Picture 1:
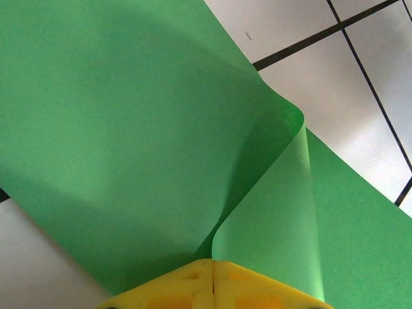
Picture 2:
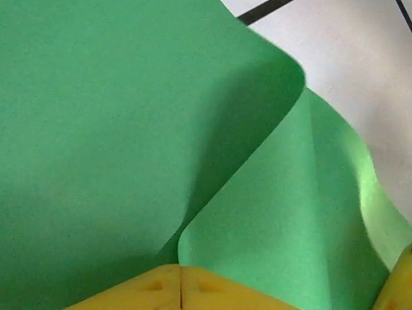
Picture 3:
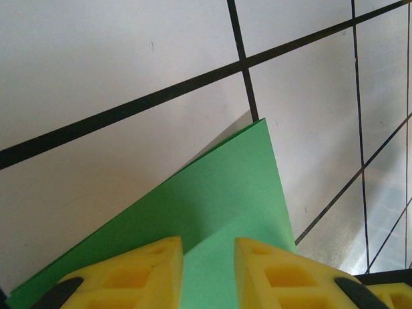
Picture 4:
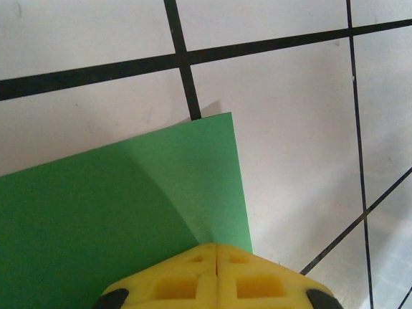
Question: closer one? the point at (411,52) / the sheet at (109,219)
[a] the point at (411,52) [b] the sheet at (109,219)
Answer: b

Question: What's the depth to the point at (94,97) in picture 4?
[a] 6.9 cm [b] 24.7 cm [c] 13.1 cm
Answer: a

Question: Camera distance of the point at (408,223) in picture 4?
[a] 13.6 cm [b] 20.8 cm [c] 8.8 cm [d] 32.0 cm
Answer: b

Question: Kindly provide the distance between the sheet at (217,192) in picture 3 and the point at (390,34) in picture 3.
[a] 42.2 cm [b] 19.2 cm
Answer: b

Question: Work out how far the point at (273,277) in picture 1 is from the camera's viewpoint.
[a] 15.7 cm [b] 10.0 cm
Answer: b

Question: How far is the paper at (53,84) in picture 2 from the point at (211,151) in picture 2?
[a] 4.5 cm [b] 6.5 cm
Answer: a

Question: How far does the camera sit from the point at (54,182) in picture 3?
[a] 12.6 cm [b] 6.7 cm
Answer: b

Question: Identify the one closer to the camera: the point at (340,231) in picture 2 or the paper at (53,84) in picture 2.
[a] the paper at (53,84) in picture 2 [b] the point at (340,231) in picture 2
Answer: a

